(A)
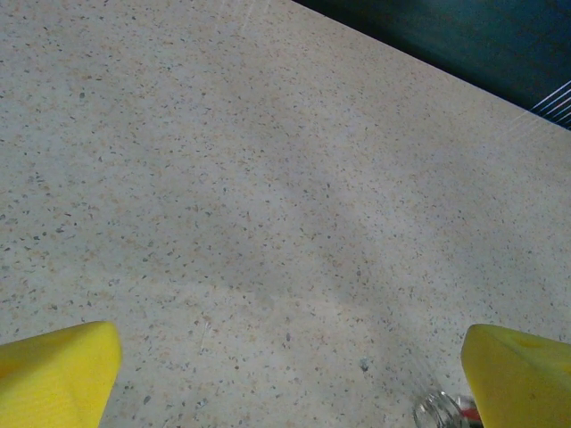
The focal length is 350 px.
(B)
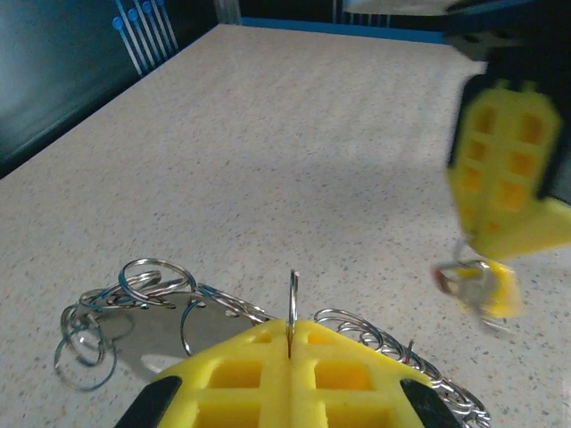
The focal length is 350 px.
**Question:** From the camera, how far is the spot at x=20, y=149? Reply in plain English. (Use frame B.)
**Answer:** 50.0 cm or so.

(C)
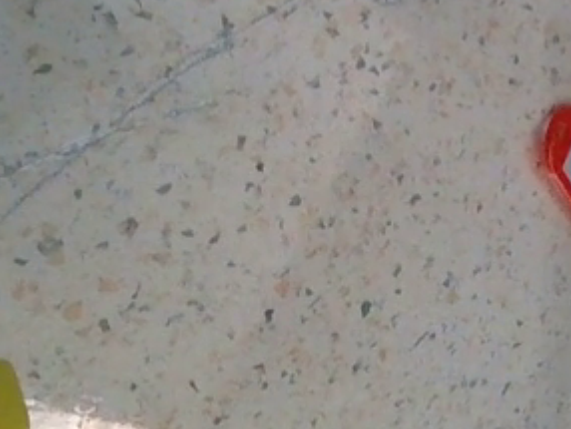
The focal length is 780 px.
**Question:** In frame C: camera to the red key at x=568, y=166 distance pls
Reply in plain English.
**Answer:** Roughly 21.0 cm.

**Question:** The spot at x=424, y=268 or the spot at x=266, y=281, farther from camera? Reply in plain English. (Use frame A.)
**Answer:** The spot at x=424, y=268 is farther.

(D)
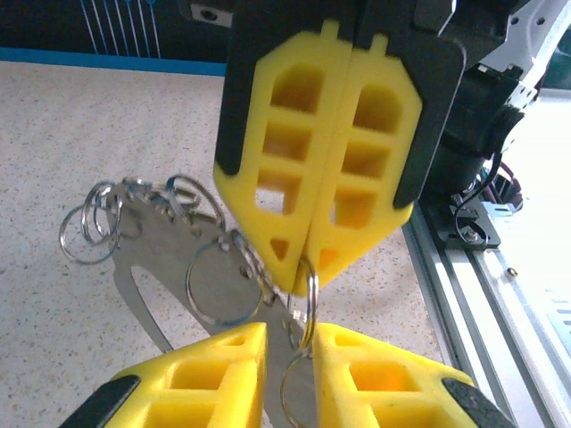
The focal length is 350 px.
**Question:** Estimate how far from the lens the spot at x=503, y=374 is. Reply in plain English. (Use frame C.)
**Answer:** Approximately 23.5 cm.

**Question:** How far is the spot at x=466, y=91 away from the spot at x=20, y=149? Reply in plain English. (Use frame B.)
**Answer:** 58.6 cm or so.

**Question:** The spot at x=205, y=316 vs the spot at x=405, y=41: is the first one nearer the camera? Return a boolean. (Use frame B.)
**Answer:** True

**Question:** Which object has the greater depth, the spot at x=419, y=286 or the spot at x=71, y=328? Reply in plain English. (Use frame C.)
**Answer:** The more distant is the spot at x=419, y=286.

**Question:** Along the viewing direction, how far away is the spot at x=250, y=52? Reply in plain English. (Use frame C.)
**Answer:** The spot at x=250, y=52 sits about 14.9 cm away.

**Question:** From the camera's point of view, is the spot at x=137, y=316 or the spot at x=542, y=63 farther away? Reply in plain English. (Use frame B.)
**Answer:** It would be the spot at x=137, y=316.

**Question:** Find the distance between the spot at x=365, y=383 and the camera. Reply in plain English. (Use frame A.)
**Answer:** The camera is 25.1 cm from the spot at x=365, y=383.

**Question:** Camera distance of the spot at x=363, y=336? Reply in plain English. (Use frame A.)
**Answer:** Estimated at 26.7 cm.

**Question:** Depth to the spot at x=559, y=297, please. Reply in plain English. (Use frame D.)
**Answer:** It's roughly 32.6 cm from the lens.

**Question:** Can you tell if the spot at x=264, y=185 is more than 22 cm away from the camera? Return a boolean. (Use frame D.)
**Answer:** False

